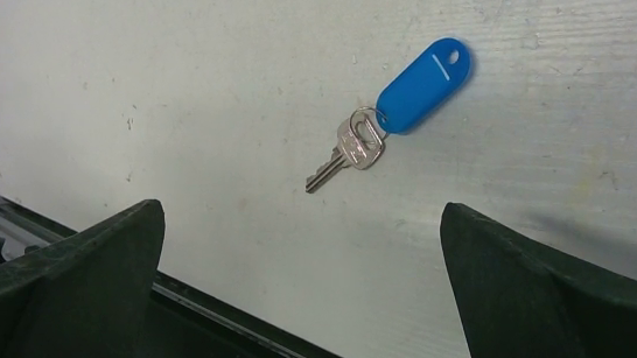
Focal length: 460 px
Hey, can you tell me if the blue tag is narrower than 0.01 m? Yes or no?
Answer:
no
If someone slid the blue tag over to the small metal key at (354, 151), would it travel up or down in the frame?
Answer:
down
